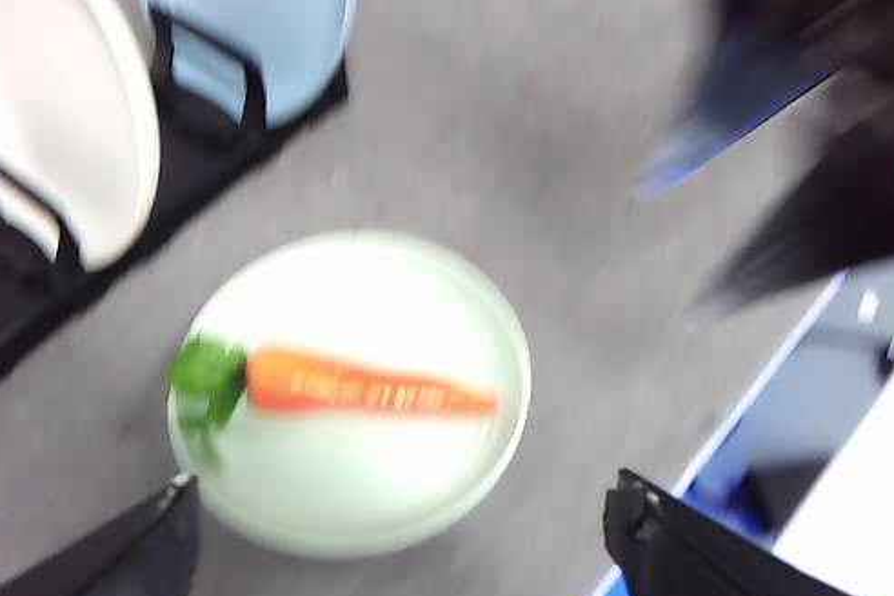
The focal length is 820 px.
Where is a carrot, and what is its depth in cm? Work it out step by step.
Location: (289, 378)
Edges: (247, 378), (449, 382)
Apparent size = √((449 − 247)² + (382 − 378)²) = 202 px
Actual size ≈ 11.5 cm
Distance = focal length × actual size / apparent size = 820 × 11.5 / 202 = 46.7 cm
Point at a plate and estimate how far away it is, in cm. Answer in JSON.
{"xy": [329, 482], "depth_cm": 45.4}
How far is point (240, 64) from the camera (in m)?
0.540
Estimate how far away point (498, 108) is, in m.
0.607
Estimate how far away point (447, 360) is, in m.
0.492
